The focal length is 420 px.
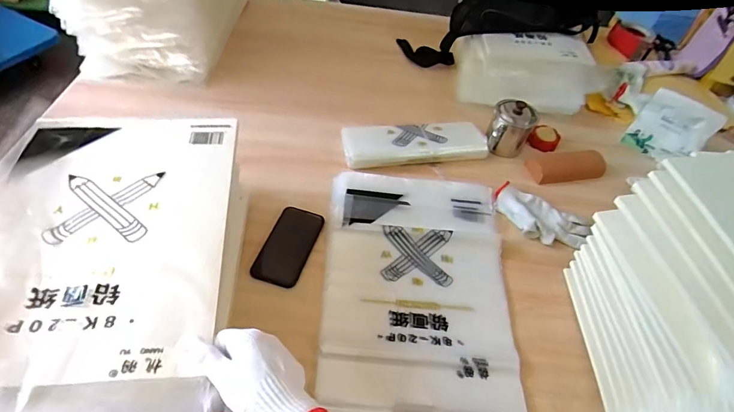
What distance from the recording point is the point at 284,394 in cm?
36.7

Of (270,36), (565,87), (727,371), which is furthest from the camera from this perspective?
(270,36)

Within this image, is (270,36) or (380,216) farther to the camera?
(270,36)

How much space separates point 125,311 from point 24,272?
115mm

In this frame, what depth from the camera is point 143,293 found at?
1.419 ft

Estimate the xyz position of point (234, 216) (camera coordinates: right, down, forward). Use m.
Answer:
(-0.220, 0.017, 0.697)

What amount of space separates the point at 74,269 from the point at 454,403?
19.02 inches

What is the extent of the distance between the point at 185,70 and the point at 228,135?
41.9 cm

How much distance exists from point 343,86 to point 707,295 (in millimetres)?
742

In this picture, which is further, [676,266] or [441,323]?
[441,323]

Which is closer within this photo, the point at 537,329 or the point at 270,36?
the point at 537,329

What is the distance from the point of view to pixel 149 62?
2.971 ft

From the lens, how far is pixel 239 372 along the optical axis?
14.87 inches

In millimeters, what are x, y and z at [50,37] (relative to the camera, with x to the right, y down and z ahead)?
(-1453, -774, 1919)

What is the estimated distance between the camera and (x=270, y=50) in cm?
98.6

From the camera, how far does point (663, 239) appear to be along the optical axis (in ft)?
1.58

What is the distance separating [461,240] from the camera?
28.08 inches

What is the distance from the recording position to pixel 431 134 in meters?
0.85

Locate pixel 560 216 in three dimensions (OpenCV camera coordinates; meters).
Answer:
(0.352, 0.019, 0.762)

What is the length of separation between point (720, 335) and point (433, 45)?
90.7 centimetres

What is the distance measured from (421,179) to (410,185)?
2.7cm

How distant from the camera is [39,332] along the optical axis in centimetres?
39.6

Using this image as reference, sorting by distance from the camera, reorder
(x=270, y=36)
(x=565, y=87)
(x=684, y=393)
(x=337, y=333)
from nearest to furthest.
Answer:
(x=684, y=393), (x=337, y=333), (x=565, y=87), (x=270, y=36)
